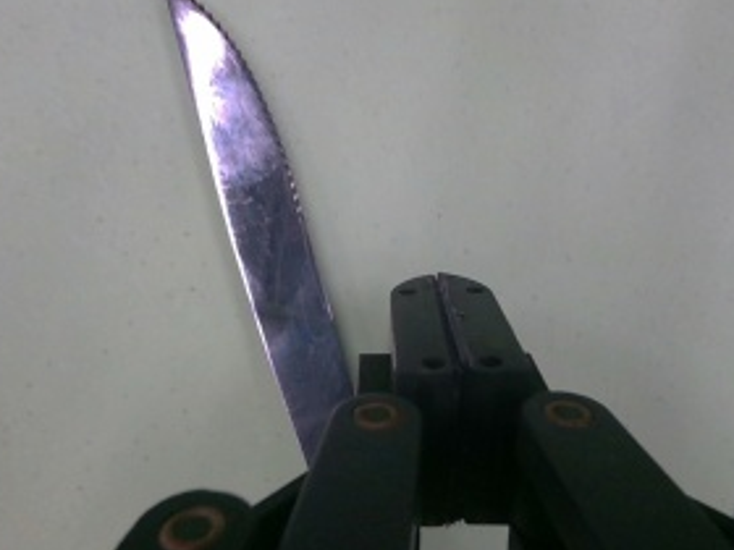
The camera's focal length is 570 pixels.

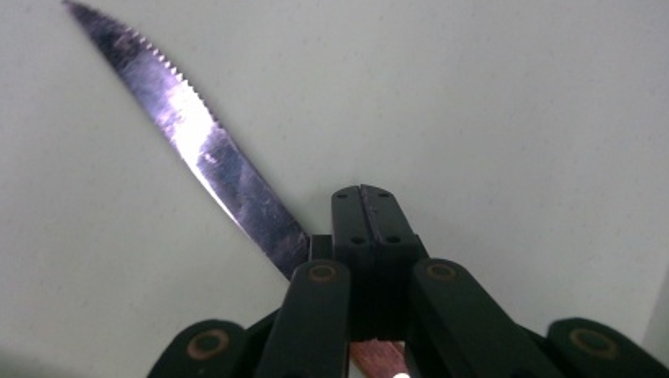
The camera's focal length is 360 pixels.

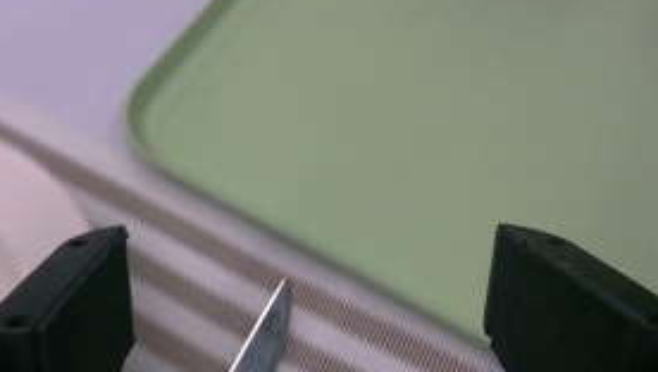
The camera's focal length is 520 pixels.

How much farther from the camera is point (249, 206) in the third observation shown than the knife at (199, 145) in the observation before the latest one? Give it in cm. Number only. 12.1
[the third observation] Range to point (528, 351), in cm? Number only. 8.9
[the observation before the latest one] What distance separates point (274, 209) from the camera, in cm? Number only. 11.7
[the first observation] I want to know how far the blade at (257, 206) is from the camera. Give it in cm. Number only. 12.8
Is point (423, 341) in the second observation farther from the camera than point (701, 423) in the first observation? nope
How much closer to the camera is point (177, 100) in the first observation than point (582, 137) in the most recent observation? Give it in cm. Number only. 14.0
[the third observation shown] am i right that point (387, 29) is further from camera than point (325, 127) yep
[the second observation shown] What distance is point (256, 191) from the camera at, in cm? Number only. 11.7
